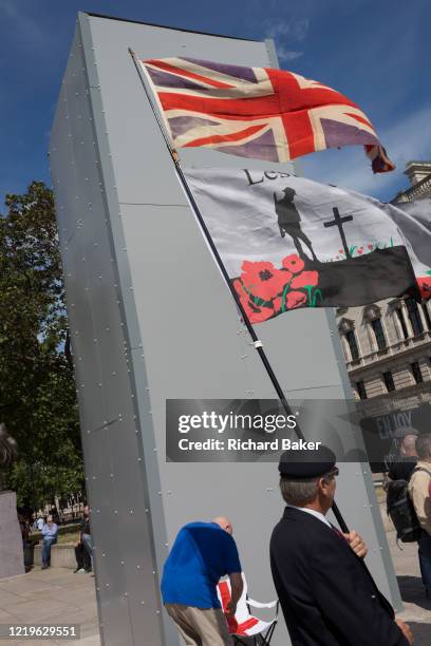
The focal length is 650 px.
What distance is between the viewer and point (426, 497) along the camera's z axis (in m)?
5.71

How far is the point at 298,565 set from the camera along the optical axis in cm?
259

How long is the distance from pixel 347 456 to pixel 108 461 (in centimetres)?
229

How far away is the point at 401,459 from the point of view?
6848 millimetres

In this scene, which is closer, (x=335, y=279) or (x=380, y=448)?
(x=335, y=279)

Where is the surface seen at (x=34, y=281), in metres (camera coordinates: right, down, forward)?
(-7.78, -1.79, 27.89)

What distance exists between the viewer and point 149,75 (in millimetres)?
4766

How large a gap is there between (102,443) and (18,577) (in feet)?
40.5

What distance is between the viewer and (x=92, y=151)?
20.6 ft

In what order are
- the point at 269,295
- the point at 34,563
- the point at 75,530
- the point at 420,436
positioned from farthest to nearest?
the point at 75,530
the point at 34,563
the point at 420,436
the point at 269,295

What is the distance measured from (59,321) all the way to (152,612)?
863 inches

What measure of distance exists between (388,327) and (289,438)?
49822 millimetres

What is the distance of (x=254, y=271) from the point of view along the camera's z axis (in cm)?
421

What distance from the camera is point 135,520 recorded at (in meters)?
5.65

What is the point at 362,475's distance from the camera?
6.14 meters

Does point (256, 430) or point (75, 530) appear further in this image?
point (75, 530)

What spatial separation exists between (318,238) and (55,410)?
23169 millimetres

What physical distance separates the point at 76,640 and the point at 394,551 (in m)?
5.03

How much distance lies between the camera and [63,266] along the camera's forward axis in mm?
7629

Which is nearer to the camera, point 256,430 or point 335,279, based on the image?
point 335,279

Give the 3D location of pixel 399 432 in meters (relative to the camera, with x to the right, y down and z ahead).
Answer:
(1.56, 0.93, 5.50)

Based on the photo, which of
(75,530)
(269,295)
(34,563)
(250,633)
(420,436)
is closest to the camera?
(269,295)

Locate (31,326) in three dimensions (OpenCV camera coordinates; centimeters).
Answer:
(-732, 15, 2580)
